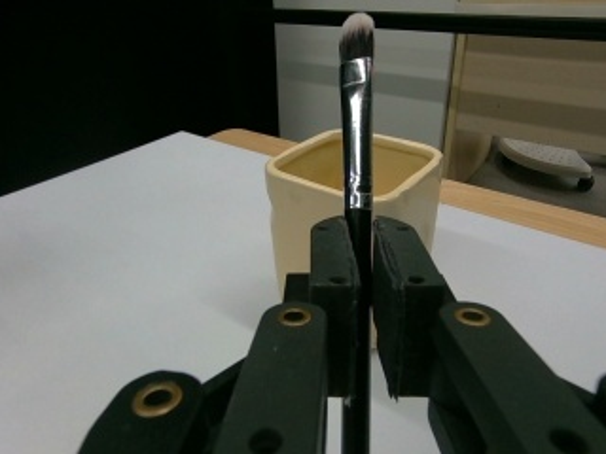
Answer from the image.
* **nearest to cam (the makeup brush at 356,122|point 281,331):** point 281,331
* **nearer item, point 449,156 vs point 256,148:** point 256,148
* **closest to lens, point 392,163 or point 16,157:** point 392,163
* **farther of point 591,184 and point 438,182:** point 591,184
* **real distance point 392,163 to the makeup brush at 356,122 (millimeters):** 176
